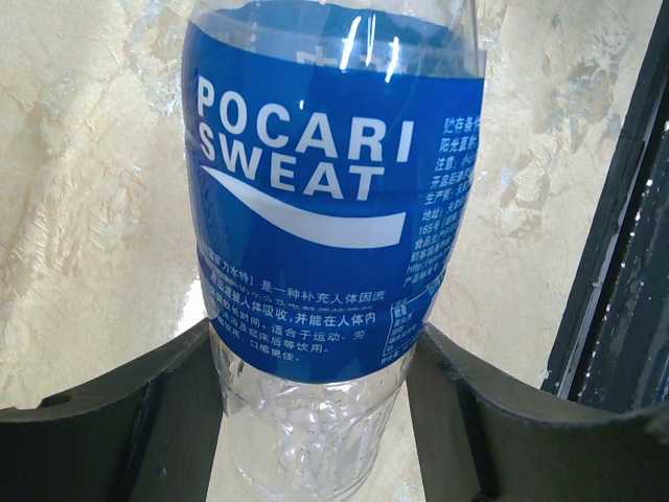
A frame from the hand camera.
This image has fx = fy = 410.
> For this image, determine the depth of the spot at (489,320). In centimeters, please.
About 27.5 cm from the camera.
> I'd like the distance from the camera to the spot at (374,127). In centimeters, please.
Estimated at 6.6 cm.
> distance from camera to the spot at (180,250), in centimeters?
Close to 24.2 cm.
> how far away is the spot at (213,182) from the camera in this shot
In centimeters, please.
7.9 cm or so.
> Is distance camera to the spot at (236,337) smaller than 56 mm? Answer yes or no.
no
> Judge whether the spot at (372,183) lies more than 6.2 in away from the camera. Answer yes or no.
no
